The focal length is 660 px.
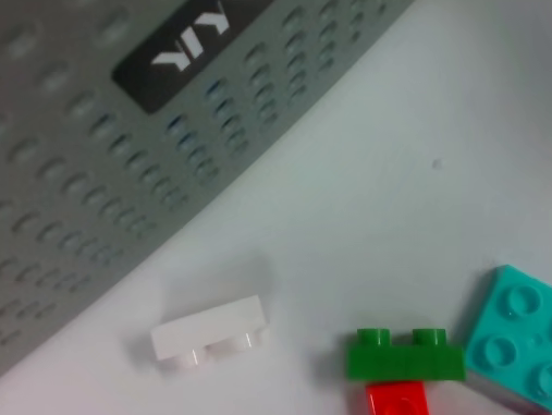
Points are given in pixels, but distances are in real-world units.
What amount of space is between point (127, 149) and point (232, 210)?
86mm

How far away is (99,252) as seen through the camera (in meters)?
0.150

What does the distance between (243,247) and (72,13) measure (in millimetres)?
127

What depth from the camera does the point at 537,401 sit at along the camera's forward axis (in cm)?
17.9

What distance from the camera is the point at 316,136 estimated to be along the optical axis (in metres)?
0.205

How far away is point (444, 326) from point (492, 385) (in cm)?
2.0

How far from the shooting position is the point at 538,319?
0.184 metres

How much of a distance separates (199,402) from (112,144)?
105 millimetres

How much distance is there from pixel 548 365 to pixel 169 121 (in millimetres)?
123

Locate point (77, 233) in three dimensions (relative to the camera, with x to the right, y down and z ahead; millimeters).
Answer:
(-39, 5, 132)

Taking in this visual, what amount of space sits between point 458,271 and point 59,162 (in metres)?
0.129

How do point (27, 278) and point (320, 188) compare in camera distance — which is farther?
point (320, 188)

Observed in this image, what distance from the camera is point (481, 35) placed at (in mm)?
207

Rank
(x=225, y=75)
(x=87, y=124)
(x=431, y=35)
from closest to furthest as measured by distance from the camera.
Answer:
(x=87, y=124)
(x=225, y=75)
(x=431, y=35)

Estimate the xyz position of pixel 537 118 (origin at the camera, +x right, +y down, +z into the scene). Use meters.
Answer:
(0.079, -0.027, 0.202)

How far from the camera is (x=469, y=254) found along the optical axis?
19.6cm

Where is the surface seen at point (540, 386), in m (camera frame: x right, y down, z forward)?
(0.070, 0.047, 0.177)

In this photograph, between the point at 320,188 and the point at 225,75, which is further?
the point at 320,188

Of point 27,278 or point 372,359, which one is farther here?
point 372,359

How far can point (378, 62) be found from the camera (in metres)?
0.208

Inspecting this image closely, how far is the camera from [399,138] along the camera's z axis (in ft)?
0.667

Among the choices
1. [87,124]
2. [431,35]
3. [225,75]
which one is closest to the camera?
[87,124]

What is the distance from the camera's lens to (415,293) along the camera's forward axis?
195mm
